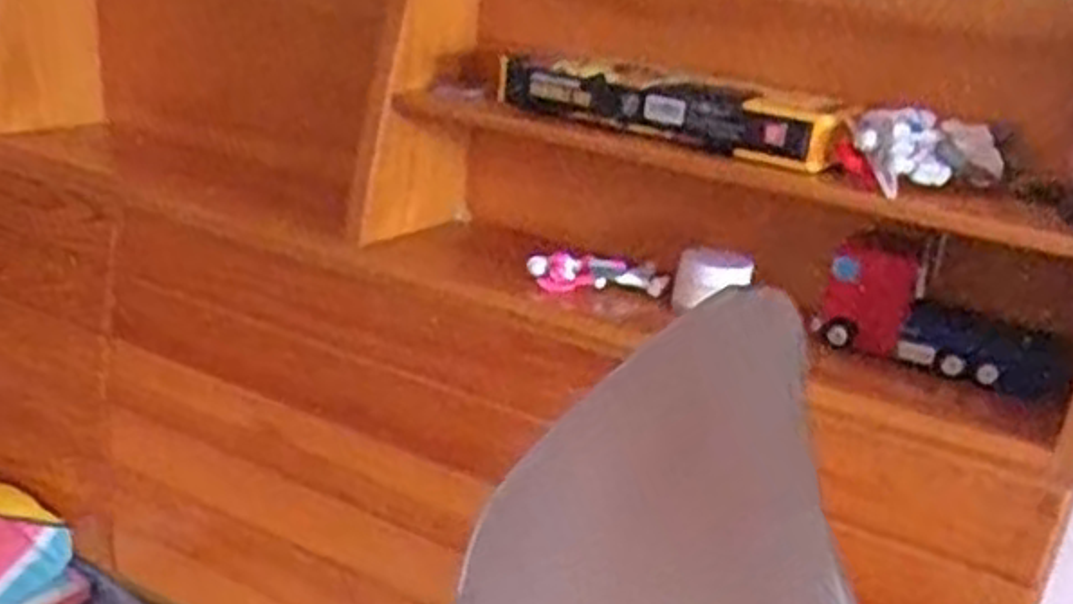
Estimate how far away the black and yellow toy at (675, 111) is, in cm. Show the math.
Endpoints: (502, 69), (840, 140)
Actual size ≈ 24.8 cm
Size in pixels = √((840 − 502)² + (140 − 69)²) = 345 px
Focal length ≈ 1090 px
Depth = focal length × actual size ÷ size in pixels = 1090 × 24.8 ÷ 345 = 78.4 cm
